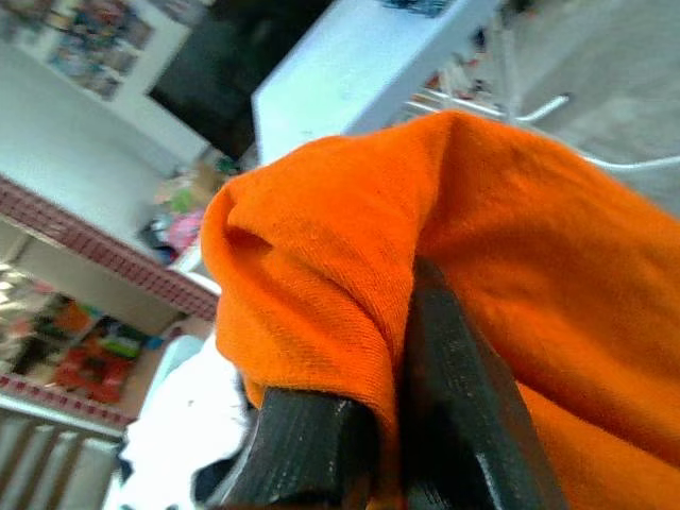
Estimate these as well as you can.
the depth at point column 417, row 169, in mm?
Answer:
~87 mm.
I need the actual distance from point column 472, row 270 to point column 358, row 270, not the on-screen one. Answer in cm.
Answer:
~4.4 cm.
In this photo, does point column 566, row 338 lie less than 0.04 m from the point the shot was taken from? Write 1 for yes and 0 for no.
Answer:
0
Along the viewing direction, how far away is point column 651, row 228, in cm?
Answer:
~9.4 cm.
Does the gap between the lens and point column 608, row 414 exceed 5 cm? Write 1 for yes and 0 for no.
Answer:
1
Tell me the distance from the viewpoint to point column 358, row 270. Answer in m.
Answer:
~0.065 m.
